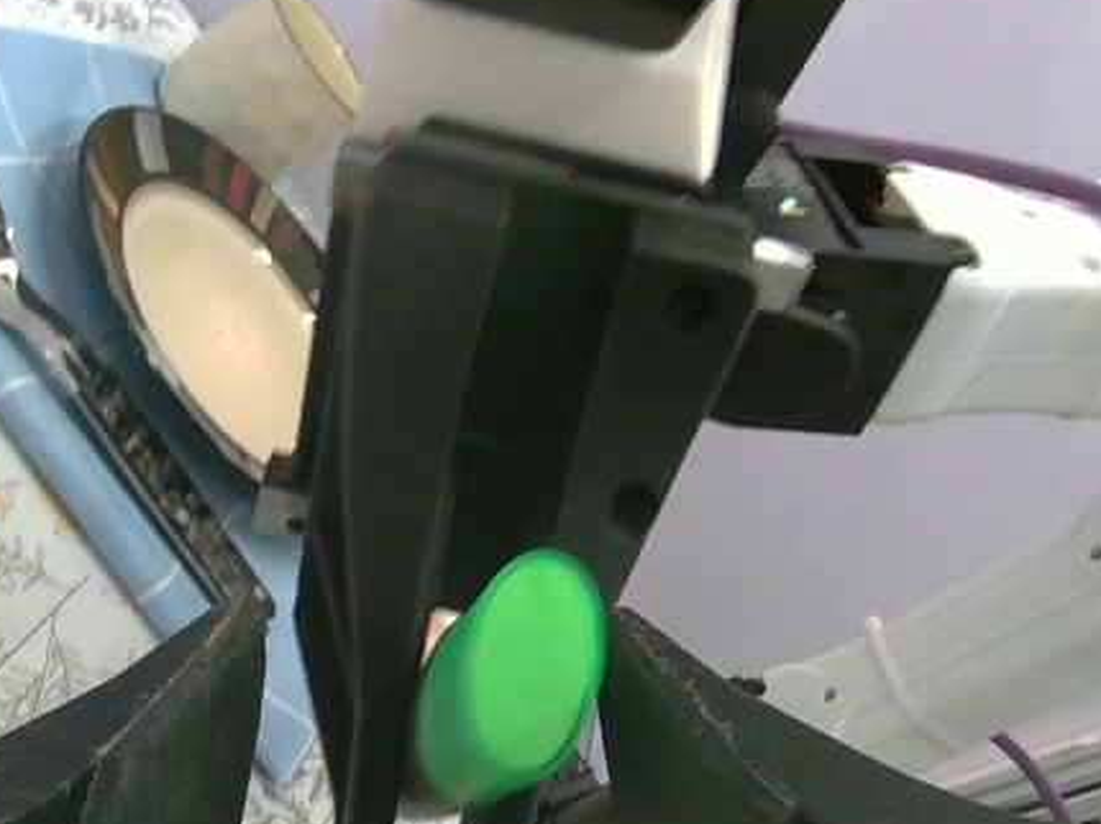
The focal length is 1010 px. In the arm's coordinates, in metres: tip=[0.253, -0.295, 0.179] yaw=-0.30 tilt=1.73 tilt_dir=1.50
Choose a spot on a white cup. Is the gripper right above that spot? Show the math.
White cup: at (265, 83)
Going straight down, the gripper lands at: (377, 650)
Error right in the picture ≈ -0.041 m
Error up in the picture ≈ 0.430 m
Picture right, in the arm's axes = (cos(yaw), sin(yaw)) = (cos(-0.30), sin(-0.30)) = (0.955, -0.296)
Picture up, in the arm's axes = (-sin(yaw), cos(yaw)) = (0.296, 0.955)
Move = error right * picture right + error up * picture up = -0.041 * (0.955, -0.296) + 0.430 * (0.296, 0.955) = (0.088, 0.423) m
Goal = tip + move = (0.253, -0.295) + (0.088, 0.423) = (0.341, 0.128) m
Distance to move = sqrt(0.088^2 + 0.423^2) = 0.432 m
Lined up (within 0.02 m)? 0.432 >= 0.02, so no
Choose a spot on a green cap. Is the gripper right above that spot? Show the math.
Green cap: at (515, 674)
Going straight down, the gripper lands at: (377, 650)
Error right in the picture ≈ -0.013 m, ignoring height (the point only appears right of the landing spot because of the viewpoint)
Error up in the picture ≈ -0.033 m
Picture right, in the arm's axes = (cos(yaw), sin(yaw)) = (cos(-0.30), sin(-0.30)) = (0.955, -0.296)
Picture up, in the arm's axes = (-sin(yaw), cos(yaw)) = (0.296, 0.955)
Move = error right * picture right + error up * picture up = -0.013 * (0.955, -0.296) + (-0.033) * (0.296, 0.955) = (-0.022, -0.028) m
Goal = tip + move = (0.253, -0.295) + (-0.022, -0.028) = (0.231, -0.323) m
Distance to move = sqrt((-0.022)^2 + (-0.028)^2) = 0.036 m
Lined up (within 0.02 m)? 0.036 >= 0.02, so no
